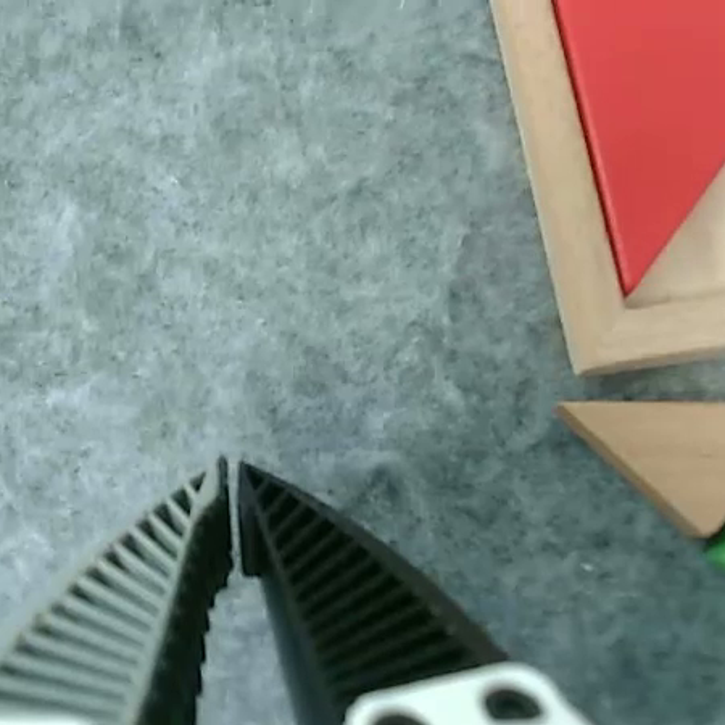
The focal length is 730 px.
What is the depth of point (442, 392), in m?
0.146
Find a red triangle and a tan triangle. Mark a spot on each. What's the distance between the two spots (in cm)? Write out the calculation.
Red triangle: pixel (677, 76), depth ~ 13.6 cm
Tan triangle: pixel (698, 458), depth ~ 12.8 cm
Offset across the image ~ 7.0 cm
Depth offset = 13.6 - 12.8 = 0.8 cm
Straight-line distance = sqrt(offset across the image**2 + depth offset**2) = sqrt(7.0**2 + 0.8**2) = 7.0 cm
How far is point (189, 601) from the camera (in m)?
0.098
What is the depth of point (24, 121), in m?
0.161
